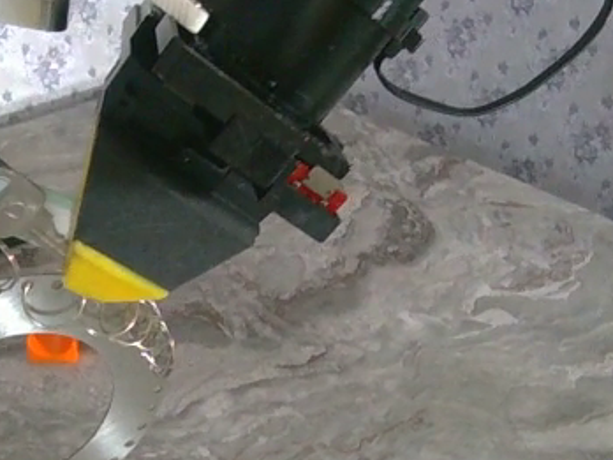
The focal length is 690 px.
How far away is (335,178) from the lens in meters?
0.189

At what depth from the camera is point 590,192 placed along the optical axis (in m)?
0.790

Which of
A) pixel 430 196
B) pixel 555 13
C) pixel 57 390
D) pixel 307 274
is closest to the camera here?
pixel 57 390

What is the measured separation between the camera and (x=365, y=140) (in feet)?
2.552

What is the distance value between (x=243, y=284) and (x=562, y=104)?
17.29 inches

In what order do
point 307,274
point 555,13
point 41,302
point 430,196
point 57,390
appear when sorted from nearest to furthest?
point 41,302 < point 57,390 < point 307,274 < point 430,196 < point 555,13

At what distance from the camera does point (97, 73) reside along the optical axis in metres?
0.814

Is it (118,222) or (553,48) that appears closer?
(118,222)

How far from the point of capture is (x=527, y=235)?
65.4 cm

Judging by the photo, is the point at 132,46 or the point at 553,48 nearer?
the point at 132,46

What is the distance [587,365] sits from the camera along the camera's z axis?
51.3 cm

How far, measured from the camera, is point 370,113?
3.033ft

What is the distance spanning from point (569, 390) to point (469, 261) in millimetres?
148

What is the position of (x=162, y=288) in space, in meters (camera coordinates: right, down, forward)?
(-0.046, 0.019, 0.218)

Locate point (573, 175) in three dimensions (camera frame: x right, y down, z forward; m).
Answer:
(0.291, -0.059, 0.793)

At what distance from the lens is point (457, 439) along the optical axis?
43.6 centimetres

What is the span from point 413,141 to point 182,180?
610mm

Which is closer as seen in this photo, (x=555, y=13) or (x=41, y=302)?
(x=41, y=302)

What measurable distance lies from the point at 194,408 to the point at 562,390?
251 millimetres

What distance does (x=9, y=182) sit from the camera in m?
0.216

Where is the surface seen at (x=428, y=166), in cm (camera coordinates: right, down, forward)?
(12.6, -6.6, 74.3)

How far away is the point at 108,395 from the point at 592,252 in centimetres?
44.5

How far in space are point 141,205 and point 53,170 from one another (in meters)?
0.479
